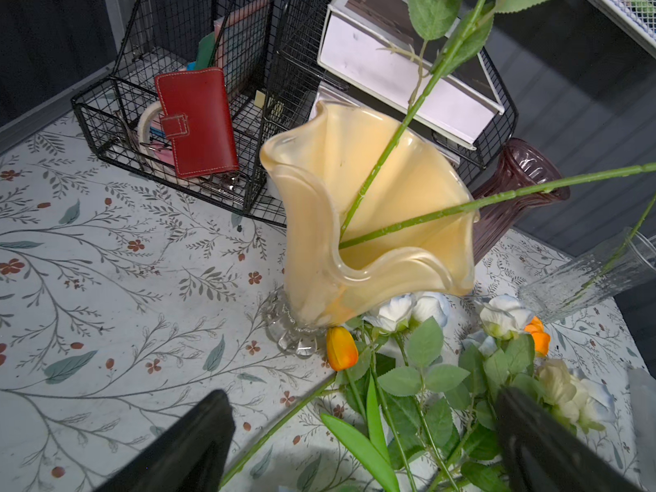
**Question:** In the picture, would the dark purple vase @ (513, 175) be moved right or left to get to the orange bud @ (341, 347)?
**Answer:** Left.

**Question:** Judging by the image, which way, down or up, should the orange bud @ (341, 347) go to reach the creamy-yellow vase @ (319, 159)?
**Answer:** Up.

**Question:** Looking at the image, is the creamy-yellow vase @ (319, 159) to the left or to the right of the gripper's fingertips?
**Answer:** Left.

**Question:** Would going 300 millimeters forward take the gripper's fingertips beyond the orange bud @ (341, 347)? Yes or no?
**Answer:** Yes.

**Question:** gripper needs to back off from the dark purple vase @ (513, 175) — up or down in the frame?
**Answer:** Down.

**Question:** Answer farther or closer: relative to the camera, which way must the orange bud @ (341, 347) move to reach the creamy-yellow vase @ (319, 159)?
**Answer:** Closer.

